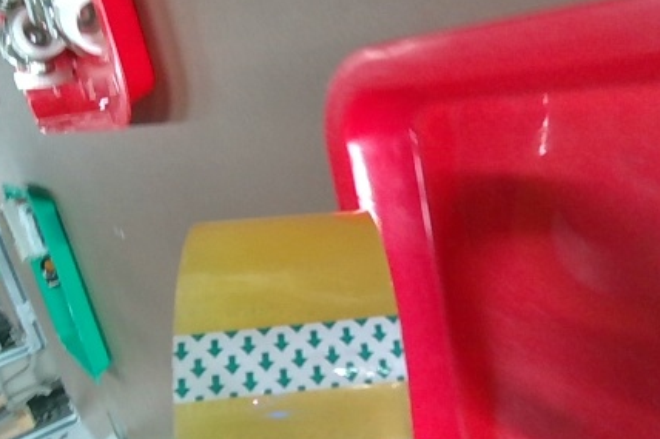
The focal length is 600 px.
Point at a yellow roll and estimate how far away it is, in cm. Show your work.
Location: (292, 433)
Opposite edges: (175, 429), (408, 406)
Size in the image = √((408 − 175)² + (429 − 406)²) = 234 px
Real size ≈ 5.0 cm
Depth = focal length × real size ÷ size in the image = 600 × 5.0 ÷ 234 = 12.8 cm
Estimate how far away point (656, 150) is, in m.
0.170
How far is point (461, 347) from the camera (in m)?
0.269
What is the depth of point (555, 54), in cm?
15.8
